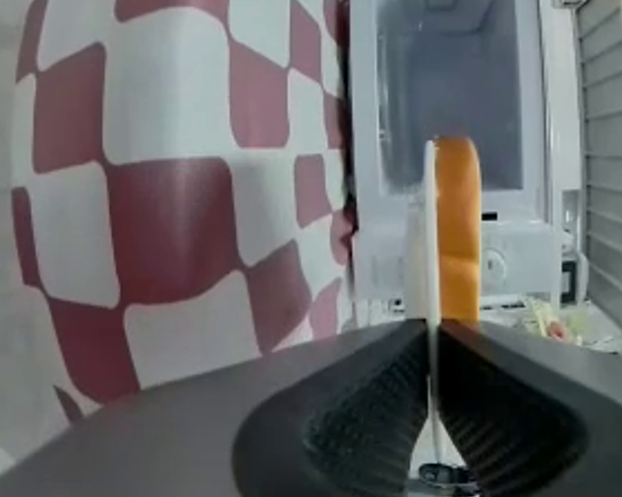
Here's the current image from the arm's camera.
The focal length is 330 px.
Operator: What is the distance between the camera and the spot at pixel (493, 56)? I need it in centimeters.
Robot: It's about 32.1 cm away.
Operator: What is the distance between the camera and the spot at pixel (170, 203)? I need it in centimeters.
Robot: It's about 16.4 cm away.
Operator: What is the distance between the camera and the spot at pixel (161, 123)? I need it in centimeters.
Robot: It's about 15.3 cm away.
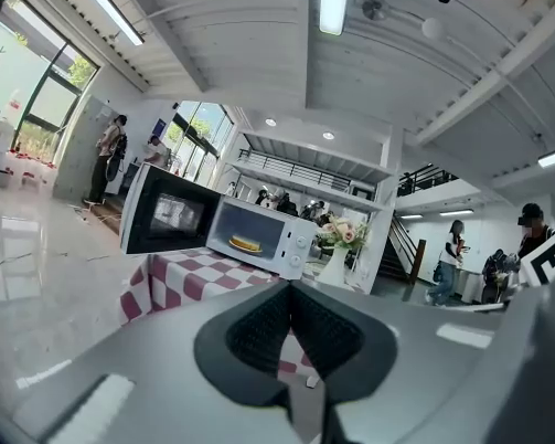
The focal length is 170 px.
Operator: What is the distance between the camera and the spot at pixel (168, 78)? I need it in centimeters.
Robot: It's about 235.7 cm away.
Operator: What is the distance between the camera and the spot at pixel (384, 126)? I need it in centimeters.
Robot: It's about 199.9 cm away.
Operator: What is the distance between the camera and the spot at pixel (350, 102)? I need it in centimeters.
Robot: It's about 189.7 cm away.
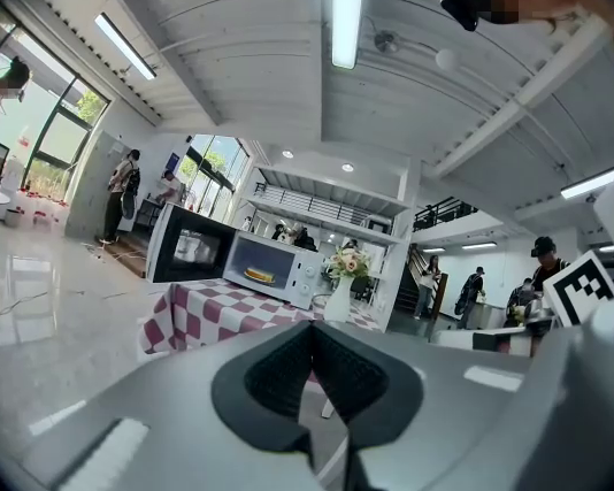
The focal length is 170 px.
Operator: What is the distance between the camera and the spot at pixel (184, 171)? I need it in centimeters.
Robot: It's about 393.0 cm away.
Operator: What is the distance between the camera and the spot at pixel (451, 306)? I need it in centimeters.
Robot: It's about 397.2 cm away.
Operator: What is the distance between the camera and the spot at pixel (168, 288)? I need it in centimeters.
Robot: It's about 50.9 cm away.
